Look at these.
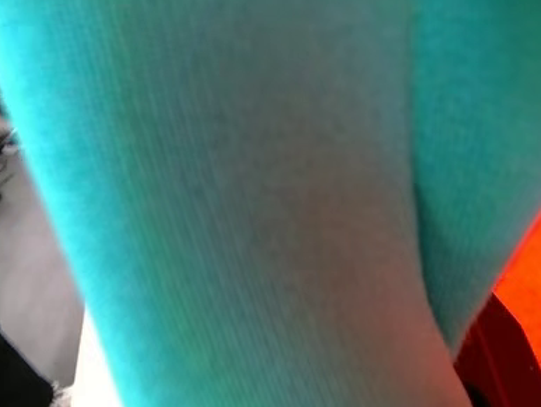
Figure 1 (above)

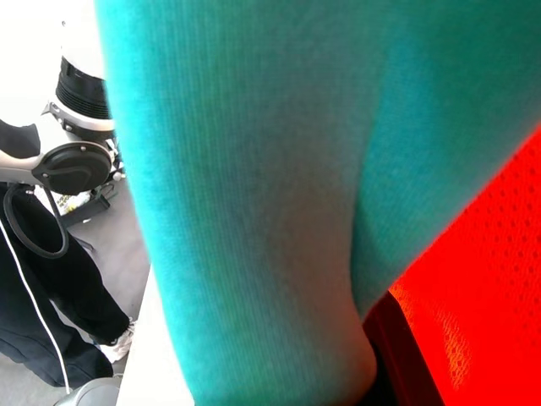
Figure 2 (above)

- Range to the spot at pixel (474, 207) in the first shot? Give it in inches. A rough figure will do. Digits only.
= 2
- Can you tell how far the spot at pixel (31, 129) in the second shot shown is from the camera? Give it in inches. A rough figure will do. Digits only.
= 11
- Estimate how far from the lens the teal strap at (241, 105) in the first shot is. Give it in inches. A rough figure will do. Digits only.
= 2
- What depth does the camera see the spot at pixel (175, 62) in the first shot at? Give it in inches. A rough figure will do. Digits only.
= 2
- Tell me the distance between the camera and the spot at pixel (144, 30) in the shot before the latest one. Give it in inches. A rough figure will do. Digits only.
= 2
